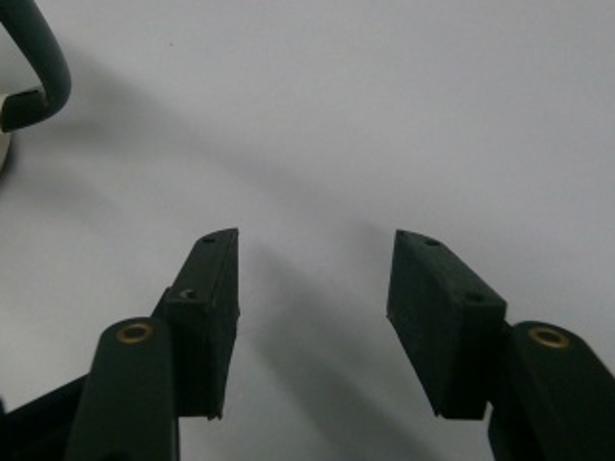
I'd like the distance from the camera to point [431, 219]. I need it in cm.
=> 13.6 cm or so.
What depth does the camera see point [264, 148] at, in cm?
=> Its depth is about 14.6 cm.
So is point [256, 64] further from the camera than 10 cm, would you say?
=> Yes
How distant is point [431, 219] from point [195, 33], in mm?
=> Best guess: 121 mm.
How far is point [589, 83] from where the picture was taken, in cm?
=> Its depth is about 16.3 cm.
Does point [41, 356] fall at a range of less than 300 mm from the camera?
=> Yes
